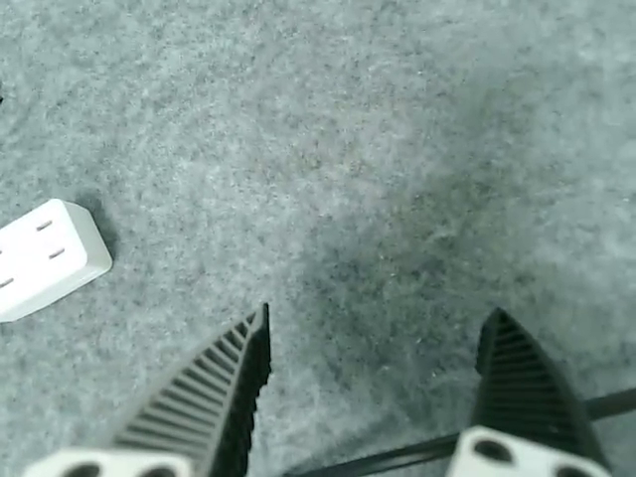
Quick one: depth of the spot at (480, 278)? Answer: 6.1 inches
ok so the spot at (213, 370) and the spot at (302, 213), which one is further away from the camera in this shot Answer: the spot at (302, 213)
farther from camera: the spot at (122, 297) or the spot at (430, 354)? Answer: the spot at (122, 297)
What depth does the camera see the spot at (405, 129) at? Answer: 6.7 inches
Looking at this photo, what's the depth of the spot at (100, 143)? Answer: 7.6 inches
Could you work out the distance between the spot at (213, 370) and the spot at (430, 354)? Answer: 3.2 inches
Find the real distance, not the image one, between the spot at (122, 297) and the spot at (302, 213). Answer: 3.1 inches
